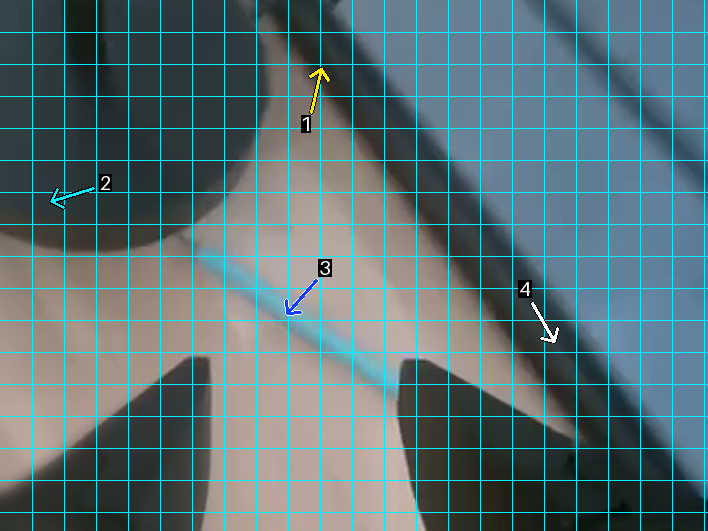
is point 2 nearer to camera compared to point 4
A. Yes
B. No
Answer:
A. Yes
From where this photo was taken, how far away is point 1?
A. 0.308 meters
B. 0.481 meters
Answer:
A. 0.308 meters
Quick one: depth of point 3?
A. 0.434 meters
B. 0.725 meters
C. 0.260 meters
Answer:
C. 0.260 meters
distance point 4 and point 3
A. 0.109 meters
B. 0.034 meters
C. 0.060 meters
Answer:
A. 0.109 meters
